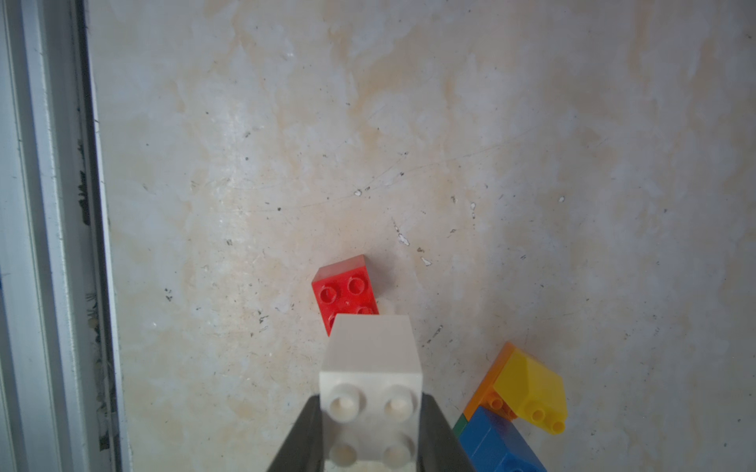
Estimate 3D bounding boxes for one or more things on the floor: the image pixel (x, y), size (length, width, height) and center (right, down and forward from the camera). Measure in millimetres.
1. yellow toy block: [534, 393], [36, 30, 42], [100, 91, 178] mm

